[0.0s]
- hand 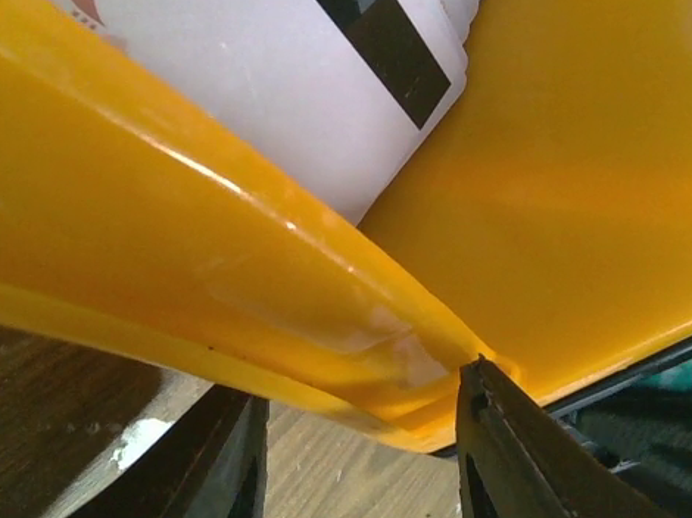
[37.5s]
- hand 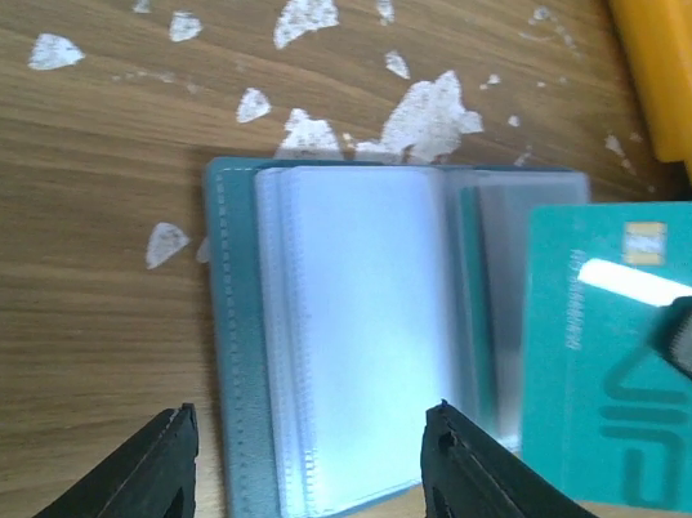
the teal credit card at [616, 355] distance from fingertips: 9 cm
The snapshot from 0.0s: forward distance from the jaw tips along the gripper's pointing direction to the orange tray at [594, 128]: 4 cm
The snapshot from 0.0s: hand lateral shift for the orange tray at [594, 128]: 5 cm to the right
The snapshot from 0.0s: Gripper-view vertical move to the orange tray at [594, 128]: Up
